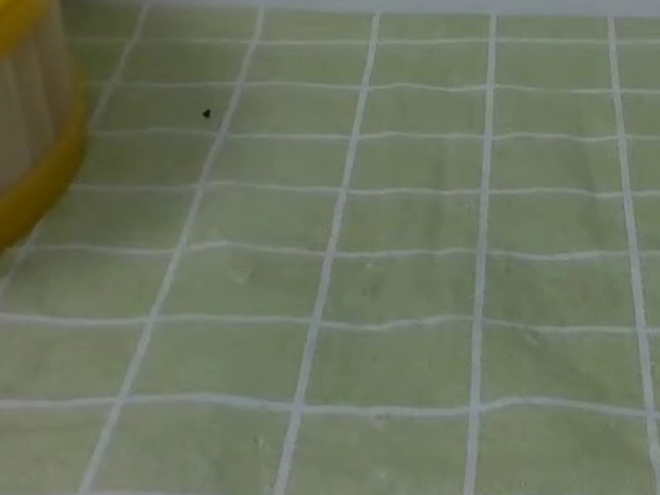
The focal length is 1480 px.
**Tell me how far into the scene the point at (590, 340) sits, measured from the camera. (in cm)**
Approx. 41.1 cm.

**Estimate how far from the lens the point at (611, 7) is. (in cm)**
Approx. 60.4 cm.

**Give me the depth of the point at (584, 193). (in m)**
Approx. 0.484 m.

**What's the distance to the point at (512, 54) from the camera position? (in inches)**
Approx. 22.8 in.

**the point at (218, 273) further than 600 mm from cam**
No.

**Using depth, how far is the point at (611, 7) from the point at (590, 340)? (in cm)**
Approx. 23.3 cm.

